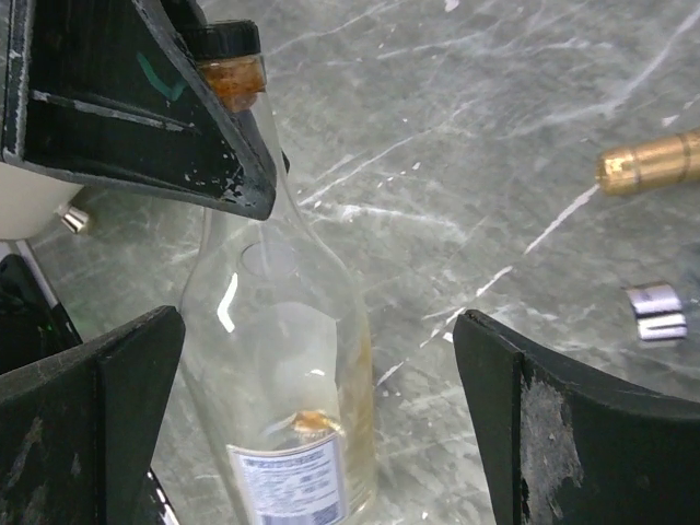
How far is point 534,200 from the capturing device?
12.90 inches

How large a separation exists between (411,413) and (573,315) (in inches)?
4.91

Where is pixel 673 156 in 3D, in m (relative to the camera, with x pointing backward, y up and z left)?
(-0.265, 0.058, -0.179)

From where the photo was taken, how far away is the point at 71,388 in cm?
8.7

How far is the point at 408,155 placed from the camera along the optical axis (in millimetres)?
362

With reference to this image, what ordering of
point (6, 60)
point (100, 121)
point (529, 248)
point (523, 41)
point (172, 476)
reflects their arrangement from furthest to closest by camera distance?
point (172, 476) → point (523, 41) → point (529, 248) → point (100, 121) → point (6, 60)

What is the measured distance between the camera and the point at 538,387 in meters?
0.090

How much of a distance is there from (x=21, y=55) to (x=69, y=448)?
0.355ft

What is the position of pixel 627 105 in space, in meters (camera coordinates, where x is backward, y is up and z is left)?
(-0.320, 0.105, -0.185)

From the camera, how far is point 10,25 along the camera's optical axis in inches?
4.95

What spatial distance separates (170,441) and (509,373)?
35.4cm

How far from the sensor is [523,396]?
0.097 meters

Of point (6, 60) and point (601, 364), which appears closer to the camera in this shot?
point (6, 60)

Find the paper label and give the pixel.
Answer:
(288, 481)

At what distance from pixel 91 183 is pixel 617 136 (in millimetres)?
317

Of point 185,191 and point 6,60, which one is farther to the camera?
point 185,191

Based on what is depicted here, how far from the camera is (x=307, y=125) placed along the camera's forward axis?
0.394 metres

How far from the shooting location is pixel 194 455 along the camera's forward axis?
14.70 inches
